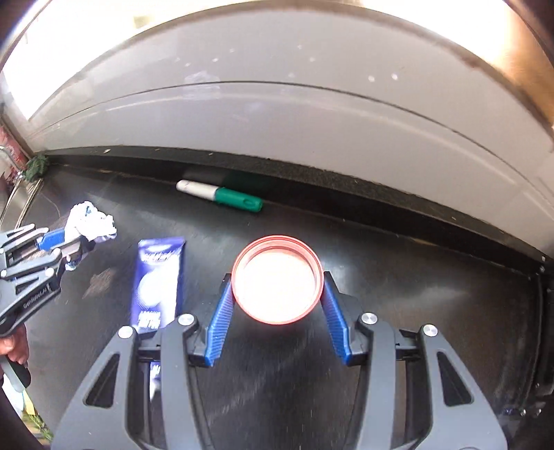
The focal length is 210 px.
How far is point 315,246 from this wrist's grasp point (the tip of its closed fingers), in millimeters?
66

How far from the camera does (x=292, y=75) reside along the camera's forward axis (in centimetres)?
10.6

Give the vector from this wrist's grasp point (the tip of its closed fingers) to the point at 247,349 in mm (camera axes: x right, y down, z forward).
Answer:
(-25, 59, 15)

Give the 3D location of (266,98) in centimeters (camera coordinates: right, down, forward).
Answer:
(-0.8, -8.8, 12.7)

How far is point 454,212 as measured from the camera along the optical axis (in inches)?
5.82

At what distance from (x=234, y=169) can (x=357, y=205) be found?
0.111 metres

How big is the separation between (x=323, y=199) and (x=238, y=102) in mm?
106

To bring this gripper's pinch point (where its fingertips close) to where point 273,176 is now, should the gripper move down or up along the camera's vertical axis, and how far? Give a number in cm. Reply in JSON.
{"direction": "up", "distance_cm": 7.8}

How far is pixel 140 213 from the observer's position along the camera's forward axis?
208mm

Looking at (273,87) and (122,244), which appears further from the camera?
(122,244)

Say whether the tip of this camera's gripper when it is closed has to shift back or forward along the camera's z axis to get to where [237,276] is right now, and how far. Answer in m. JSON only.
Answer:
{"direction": "back", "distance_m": 0.018}

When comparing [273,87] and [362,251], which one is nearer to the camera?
[273,87]

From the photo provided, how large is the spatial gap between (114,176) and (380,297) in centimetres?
37.2

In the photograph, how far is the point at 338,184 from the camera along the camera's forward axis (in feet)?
0.543

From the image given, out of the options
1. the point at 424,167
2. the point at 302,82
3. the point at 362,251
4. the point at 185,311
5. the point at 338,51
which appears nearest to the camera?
the point at 338,51

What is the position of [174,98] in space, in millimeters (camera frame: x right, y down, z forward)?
(-87, -108, 139)

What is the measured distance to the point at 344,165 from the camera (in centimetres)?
16.0

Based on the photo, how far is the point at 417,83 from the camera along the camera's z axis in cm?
8.1

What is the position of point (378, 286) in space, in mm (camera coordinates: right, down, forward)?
(87, 51, 163)

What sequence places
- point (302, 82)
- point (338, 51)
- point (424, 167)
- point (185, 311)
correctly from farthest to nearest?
point (185, 311), point (424, 167), point (302, 82), point (338, 51)

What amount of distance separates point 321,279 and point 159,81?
0.191 meters

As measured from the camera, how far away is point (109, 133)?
19.6 cm

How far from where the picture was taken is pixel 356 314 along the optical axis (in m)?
0.078

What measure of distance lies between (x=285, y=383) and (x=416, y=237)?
17.8 centimetres

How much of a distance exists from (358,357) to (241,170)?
16.2 centimetres

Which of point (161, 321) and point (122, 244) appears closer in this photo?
point (161, 321)

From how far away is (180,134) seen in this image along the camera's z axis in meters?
0.178
